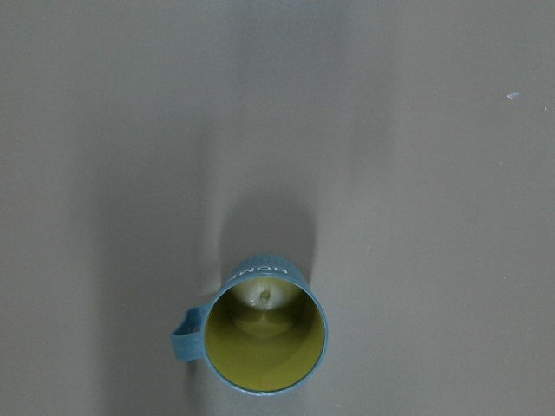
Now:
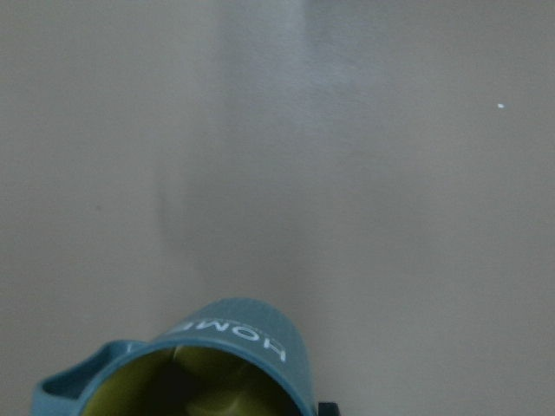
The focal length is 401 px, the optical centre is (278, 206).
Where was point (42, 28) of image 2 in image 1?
out of view
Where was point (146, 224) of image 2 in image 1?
out of view
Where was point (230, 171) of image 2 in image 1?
out of view
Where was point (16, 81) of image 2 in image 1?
out of view
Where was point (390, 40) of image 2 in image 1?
out of view
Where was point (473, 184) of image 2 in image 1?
out of view
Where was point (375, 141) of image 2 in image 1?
out of view
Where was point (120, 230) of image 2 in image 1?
out of view
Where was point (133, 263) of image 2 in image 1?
out of view
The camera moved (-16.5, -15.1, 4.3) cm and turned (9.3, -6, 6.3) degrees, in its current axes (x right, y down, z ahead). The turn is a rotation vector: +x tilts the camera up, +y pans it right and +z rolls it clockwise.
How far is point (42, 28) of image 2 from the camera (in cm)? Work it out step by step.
In image 1: out of view, so can't triangulate
Estimated depth ≈ 38.1 cm
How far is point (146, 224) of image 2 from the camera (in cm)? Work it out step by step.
In image 1: out of view, so can't triangulate
Estimated depth ≈ 35.2 cm
